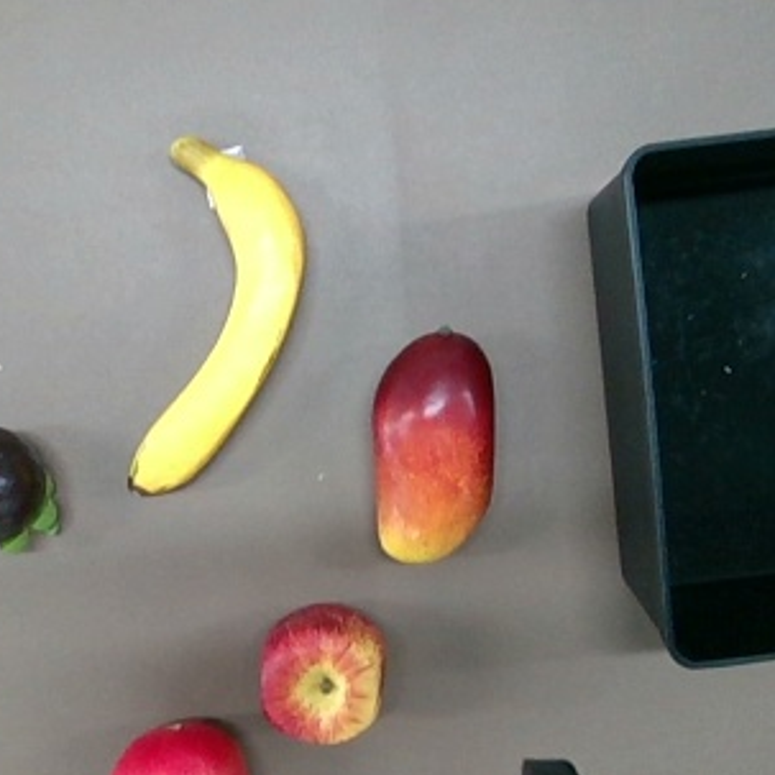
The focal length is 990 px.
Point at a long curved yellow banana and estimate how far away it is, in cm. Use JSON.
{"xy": [251, 203], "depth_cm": 51.3}
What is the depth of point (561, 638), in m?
0.561
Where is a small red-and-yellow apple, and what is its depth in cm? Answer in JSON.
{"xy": [326, 645], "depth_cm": 50.4}
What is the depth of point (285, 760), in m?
0.571
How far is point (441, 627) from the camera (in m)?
0.562
